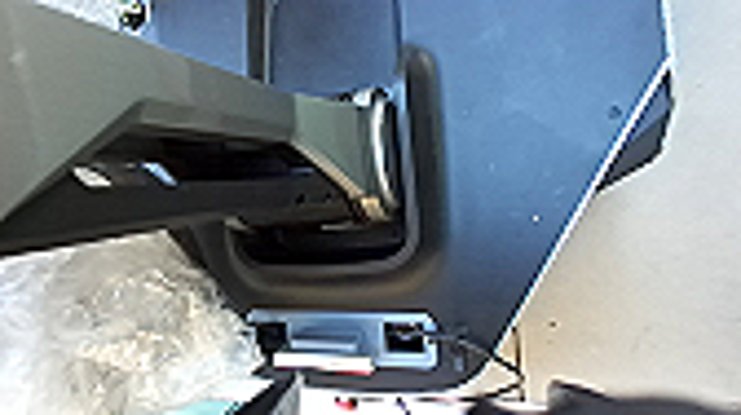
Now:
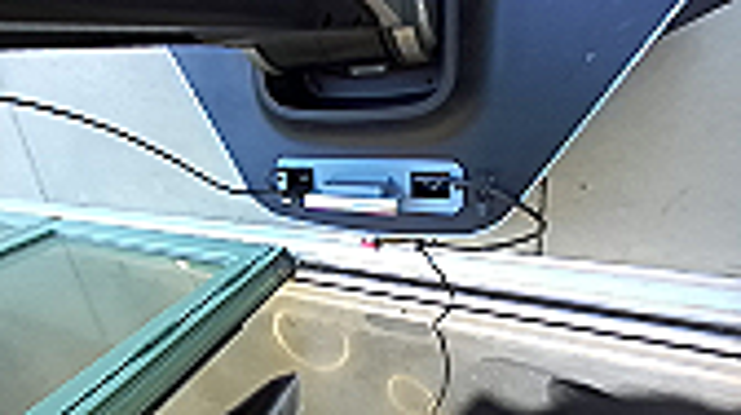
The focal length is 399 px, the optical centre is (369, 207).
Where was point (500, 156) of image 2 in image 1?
[466, 310]
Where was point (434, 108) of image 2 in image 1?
[403, 262]
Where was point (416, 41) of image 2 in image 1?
[381, 208]
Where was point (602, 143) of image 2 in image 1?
[561, 283]
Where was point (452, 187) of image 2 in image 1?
[425, 341]
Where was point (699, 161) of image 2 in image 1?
[653, 297]
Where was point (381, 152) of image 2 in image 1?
[349, 308]
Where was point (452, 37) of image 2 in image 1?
[409, 202]
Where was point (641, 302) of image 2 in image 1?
out of view
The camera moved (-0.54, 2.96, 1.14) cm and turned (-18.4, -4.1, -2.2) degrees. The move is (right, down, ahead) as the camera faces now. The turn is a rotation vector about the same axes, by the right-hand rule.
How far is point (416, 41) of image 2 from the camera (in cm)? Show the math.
Match in image 1: (381, 208)
Lens distortion: small
Corrected for the turn = (381, 208) rotated by (18.4, 4.1, 2.2) degrees = (414, 76)
Shift in y = 76 - 41 = 35 px
Pixels from centre = 76 - 207 = -131 px
Depth = (focal length × move down - pixels from centre × move ahead) / shift = (399 × 2.96 - (-131) × 1.14) / 35 = (1181.04 - (-149.34)) / 35 = 1330.38 / 35 = 38.0 cm
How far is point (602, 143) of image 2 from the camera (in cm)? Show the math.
Match in image 1: (561, 283)
Lens distortion: small
Corrected for the turn = (561, 283) rotated by (18.4, 4.1, 2.2) degrees = (594, 162)
Shift in y = 162 - 143 = 19 px
Pixels from centre = 162 - 207 = -45 px
Depth = (focal length × move down - pixels from centre × move ahead) / shift = (399 × 2.96 - (-45) × 1.14) / 19 = (1181.04 - (-51.3)) / 19 = 1232.34 / 19 = 64.9 cm
